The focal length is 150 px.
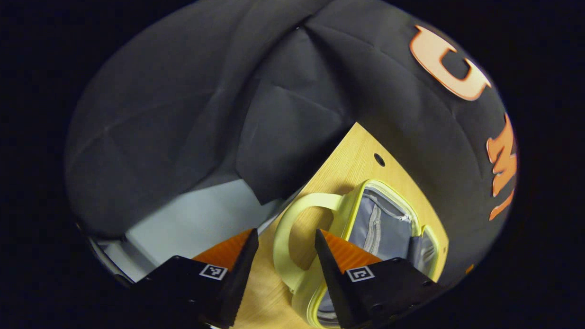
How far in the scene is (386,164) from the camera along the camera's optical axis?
12.31 inches

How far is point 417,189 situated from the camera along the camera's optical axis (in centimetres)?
34.8

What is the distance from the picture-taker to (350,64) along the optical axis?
27.8cm

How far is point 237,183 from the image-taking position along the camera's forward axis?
77.0 centimetres

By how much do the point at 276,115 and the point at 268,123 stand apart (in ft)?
0.160

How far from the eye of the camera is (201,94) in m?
0.318

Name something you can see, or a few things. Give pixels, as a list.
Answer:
- suitcase [386, 226]

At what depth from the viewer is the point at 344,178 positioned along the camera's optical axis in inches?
7.99

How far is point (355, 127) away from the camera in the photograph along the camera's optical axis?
353 mm

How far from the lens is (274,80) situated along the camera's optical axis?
397mm

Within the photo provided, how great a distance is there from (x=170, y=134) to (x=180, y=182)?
0.885 ft

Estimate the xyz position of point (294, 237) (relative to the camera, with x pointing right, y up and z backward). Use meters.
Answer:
(0.003, -0.076, -0.124)

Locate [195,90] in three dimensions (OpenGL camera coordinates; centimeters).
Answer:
(-25.3, 22.3, -29.3)

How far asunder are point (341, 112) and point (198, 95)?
406 millimetres

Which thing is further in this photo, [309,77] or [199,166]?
[199,166]

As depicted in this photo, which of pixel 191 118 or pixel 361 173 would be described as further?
pixel 191 118

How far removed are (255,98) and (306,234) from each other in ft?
1.599

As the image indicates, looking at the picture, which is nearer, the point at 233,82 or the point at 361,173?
the point at 361,173
